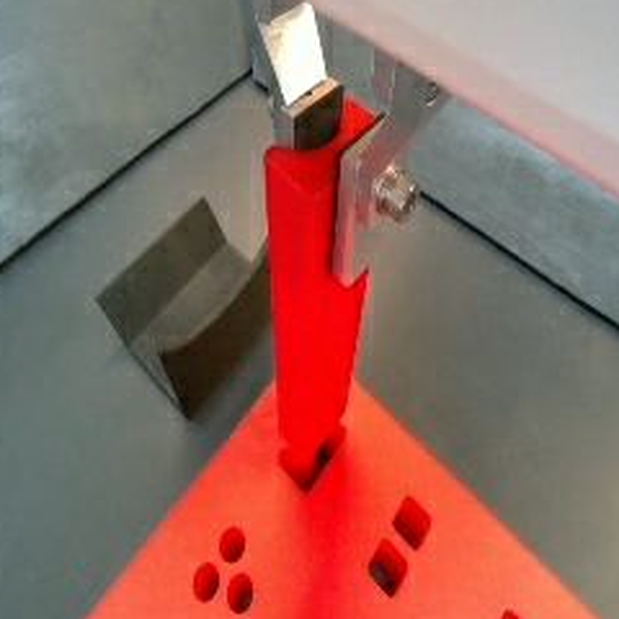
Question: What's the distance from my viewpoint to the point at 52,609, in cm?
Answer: 25.6 cm

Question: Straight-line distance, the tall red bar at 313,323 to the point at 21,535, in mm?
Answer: 261 mm

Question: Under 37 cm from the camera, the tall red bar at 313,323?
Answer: yes

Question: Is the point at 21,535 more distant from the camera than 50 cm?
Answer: no

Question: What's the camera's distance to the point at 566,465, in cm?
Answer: 30.3 cm

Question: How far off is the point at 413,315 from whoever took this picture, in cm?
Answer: 36.4 cm

